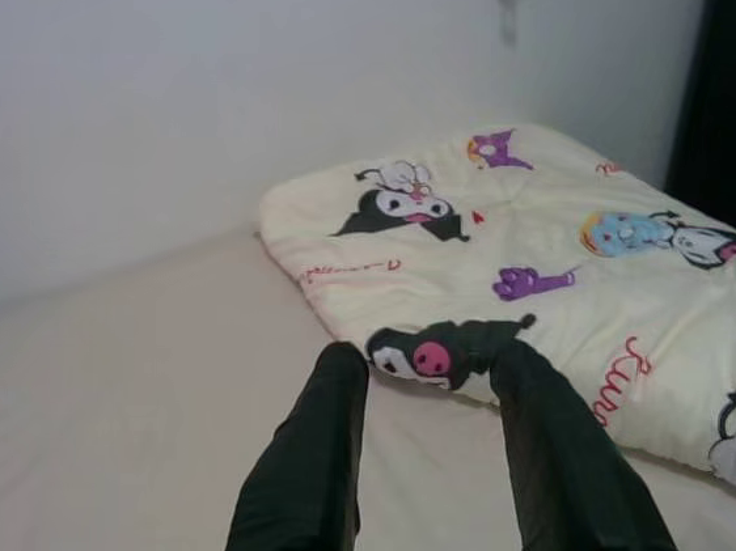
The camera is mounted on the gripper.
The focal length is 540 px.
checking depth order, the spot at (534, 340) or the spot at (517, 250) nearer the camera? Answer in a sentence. Between the spot at (534, 340) and the spot at (517, 250), the one closer to the camera is the spot at (534, 340).
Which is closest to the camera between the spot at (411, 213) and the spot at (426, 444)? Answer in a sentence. Comparing how far the spot at (411, 213) and the spot at (426, 444) are from the camera, the nearer is the spot at (426, 444).
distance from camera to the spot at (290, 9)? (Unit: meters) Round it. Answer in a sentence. The distance from the camera to the spot at (290, 9) is 0.83m.
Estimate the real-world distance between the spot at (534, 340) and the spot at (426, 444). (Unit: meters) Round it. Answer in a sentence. Measured in 3D, the distance from the spot at (534, 340) to the spot at (426, 444) is 0.16m.
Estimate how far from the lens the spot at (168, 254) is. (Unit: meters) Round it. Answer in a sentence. From where the picture was taken, the spot at (168, 254) is about 0.94m away.
